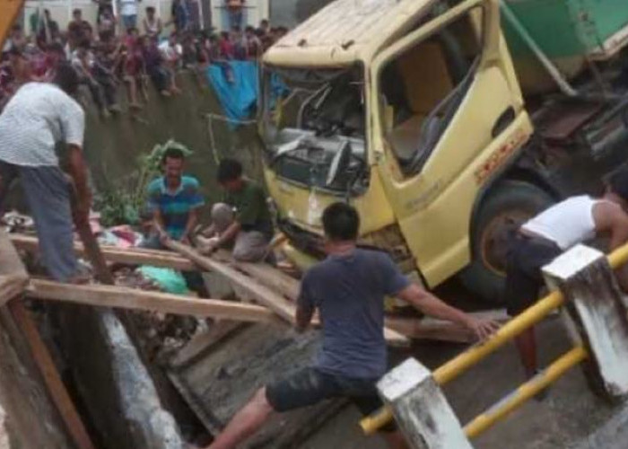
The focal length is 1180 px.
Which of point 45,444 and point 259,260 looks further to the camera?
point 259,260

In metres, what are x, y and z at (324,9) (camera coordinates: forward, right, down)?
(8.43, 0.07, -1.53)

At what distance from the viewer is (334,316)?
5758 millimetres

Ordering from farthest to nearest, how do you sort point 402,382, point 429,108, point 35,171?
1. point 429,108
2. point 35,171
3. point 402,382

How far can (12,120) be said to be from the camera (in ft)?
21.3

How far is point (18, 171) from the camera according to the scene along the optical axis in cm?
661

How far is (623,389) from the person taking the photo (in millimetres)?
5906

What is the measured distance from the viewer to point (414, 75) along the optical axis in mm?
7711

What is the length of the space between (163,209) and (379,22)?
2.65 metres

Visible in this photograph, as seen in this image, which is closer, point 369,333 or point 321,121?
point 369,333

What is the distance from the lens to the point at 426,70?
765 cm

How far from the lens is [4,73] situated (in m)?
13.5

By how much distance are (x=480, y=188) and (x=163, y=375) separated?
8.17 ft

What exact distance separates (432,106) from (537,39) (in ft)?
4.02

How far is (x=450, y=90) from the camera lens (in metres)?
7.54

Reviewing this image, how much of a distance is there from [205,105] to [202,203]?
10321mm

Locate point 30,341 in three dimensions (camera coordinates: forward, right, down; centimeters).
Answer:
(663, -159, 66)

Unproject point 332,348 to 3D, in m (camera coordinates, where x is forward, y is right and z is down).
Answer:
(5.77, 0.09, 0.61)

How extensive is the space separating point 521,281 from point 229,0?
1584cm

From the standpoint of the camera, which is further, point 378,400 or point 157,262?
point 157,262

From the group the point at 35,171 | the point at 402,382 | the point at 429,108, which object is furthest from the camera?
the point at 429,108

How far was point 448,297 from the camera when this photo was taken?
7.83m

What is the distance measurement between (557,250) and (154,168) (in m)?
11.1
